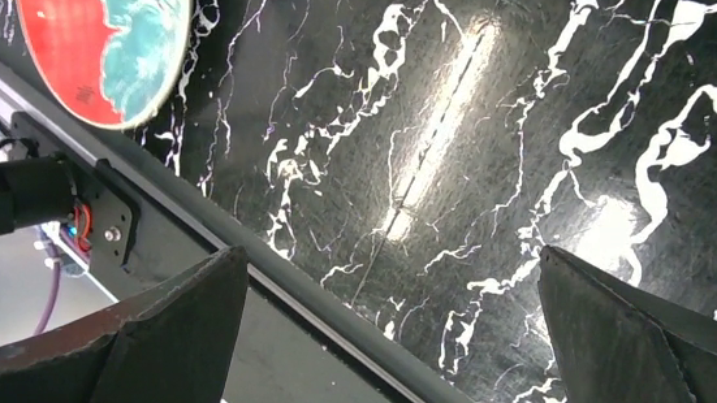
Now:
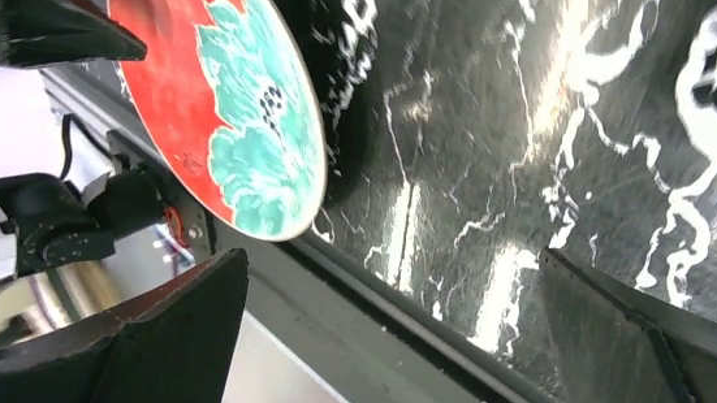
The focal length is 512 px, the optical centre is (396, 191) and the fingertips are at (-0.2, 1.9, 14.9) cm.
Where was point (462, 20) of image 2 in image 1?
[482, 86]
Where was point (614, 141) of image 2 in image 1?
[586, 197]
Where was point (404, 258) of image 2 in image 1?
[367, 279]
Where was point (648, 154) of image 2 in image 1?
[608, 210]
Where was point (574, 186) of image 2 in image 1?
[547, 228]
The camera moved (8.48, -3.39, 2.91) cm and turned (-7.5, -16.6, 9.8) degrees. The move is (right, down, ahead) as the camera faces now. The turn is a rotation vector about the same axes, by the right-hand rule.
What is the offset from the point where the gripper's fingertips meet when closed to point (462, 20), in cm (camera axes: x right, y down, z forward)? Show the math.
Match in image 1: (482, 86)
Lens distortion: small
Corrected for the turn = (482, 86) rotated by (7.5, 16.6, -9.8) degrees = (625, -29)
Parallax in x = 625 - 462 = 163 px
Pixels from centre = 625 - 396 = 229 px
Depth = (focal length * move right - pixels from centre * move ahead) / parallax = (512 * 8.48 - 229 * 2.91) / 163 = (4341.76 - 666.39) / 163 = 3675.37 / 163 = 22.5 cm
Right of the camera = (x - centre x) * depth / focal length = (462 - 396) * 22.5 / 512 = 2.9 cm
Down from the camera = (y - centre y) * depth / focal length = (20 - 191) * 22.5 / 512 = -7.5 cm
From the fingertips = (right, down, depth) - fingertips = (2.9, -7.5, 22.5) - (-0.2, 1.9, 14.9) = (3.1, -9.4, 7.6) cm
If I closed now, would that point be between the fingertips? no
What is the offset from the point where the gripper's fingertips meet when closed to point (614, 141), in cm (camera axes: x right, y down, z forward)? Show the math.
Match in image 1: (586, 197)
Lens distortion: small
Corrected for the turn = (586, 197) rotated by (7.5, 16.6, -9.8) degrees = (776, 72)
Parallax in x = 776 - 614 = 162 px
Pixels from centre = 776 - 396 = 380 px
Depth = (focal length * move right - pixels from centre * move ahead) / parallax = (512 * 8.48 - 380 * 2.91) / 162 = (4341.76 - 1105.8) / 162 = 3235.96 / 162 = 20.0 cm
Right of the camera = (x - centre x) * depth / focal length = (614 - 396) * 20.0 / 512 = 8.5 cm
Down from the camera = (y - centre y) * depth / focal length = (141 - 191) * 20.0 / 512 = -2.0 cm
From the fingertips = (right, down, depth) - fingertips = (8.5, -2.0, 20.0) - (-0.2, 1.9, 14.9) = (8.7, -3.9, 5.1) cm
If I closed now, would that point be between the fingertips? no
